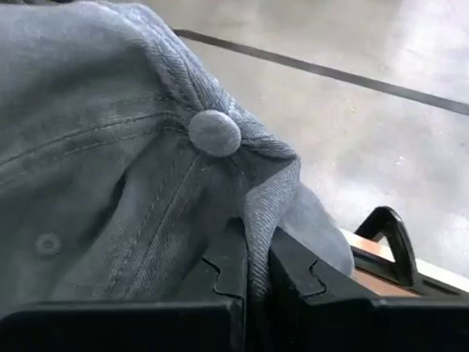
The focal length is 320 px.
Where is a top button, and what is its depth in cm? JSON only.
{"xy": [214, 132], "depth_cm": 10.0}
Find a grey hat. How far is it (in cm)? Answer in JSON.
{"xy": [102, 157], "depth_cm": 10.0}
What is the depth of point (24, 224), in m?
0.103
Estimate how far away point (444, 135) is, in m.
1.473
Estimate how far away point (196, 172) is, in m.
0.106
